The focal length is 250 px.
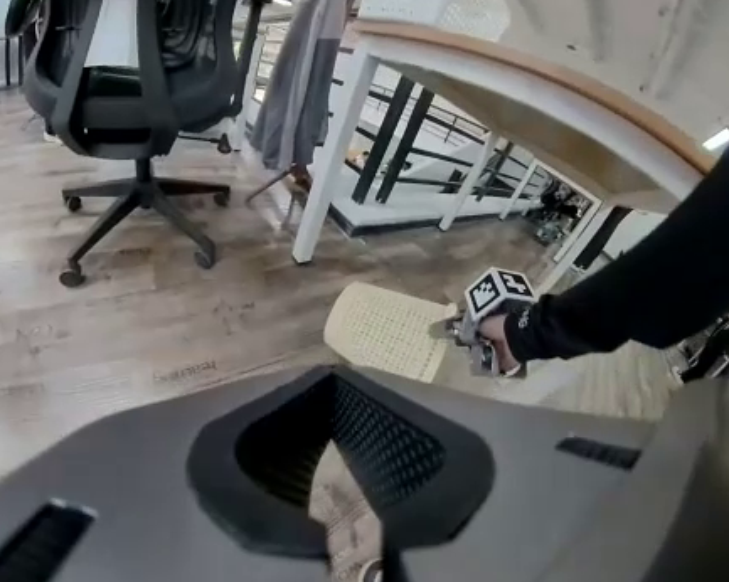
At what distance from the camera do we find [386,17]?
338mm

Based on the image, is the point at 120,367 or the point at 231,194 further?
the point at 231,194

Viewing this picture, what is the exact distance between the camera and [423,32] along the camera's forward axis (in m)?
0.32

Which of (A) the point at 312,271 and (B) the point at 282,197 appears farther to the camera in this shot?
(B) the point at 282,197

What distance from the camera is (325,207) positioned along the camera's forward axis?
0.75 meters

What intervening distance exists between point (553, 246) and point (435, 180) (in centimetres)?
249.9

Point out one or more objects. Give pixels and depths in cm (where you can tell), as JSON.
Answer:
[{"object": "wooden desk", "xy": [502, 78], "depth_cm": 29.4}, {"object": "black office chair", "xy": [138, 39], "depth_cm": 19.2}, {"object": "wastebasket", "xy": [383, 330]}]

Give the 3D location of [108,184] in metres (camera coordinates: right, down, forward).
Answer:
(-0.837, -0.319, 0.536)

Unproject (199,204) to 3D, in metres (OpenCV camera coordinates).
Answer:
(-0.689, -0.347, 0.882)

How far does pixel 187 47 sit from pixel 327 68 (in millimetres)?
563

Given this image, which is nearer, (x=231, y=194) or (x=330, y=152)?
(x=330, y=152)

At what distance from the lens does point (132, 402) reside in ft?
1.24

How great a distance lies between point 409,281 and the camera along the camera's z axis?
3.601ft

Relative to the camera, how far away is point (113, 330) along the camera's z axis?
1.440ft

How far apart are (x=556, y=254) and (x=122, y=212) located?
11.630 ft

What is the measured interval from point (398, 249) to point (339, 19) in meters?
1.03

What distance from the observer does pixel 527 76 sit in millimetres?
268

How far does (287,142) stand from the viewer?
0.80m
